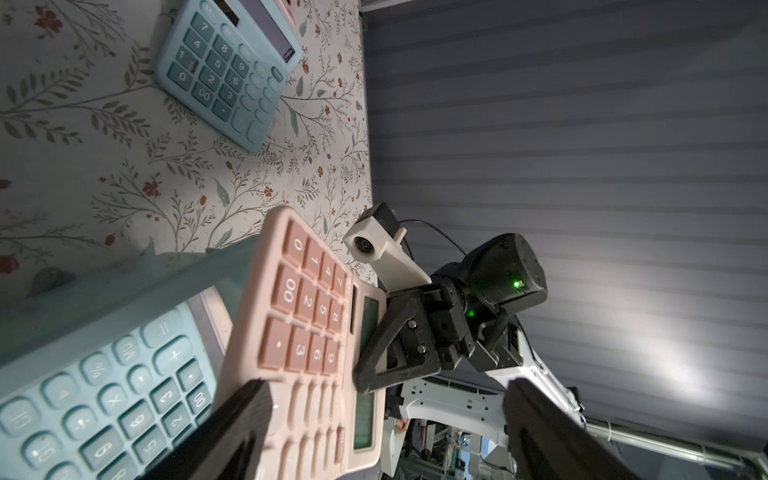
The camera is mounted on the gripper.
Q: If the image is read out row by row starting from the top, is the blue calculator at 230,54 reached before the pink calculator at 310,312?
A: yes
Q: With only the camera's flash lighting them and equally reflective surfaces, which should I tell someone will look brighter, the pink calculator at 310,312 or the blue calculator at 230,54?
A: the pink calculator
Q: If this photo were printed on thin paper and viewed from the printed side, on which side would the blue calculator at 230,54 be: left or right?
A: left
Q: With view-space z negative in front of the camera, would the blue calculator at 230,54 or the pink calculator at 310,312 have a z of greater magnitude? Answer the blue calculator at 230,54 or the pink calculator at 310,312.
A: the blue calculator
